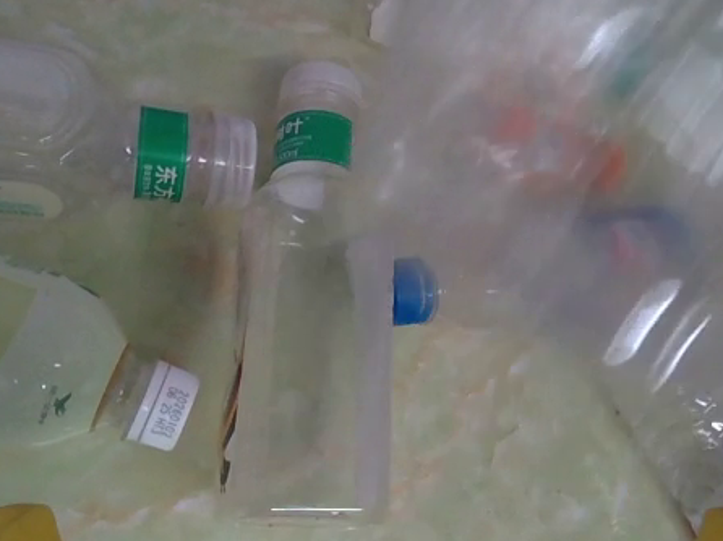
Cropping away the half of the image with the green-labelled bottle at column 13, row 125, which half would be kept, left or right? right
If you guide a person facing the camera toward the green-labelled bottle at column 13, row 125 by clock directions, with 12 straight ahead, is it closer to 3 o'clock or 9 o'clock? 3 o'clock
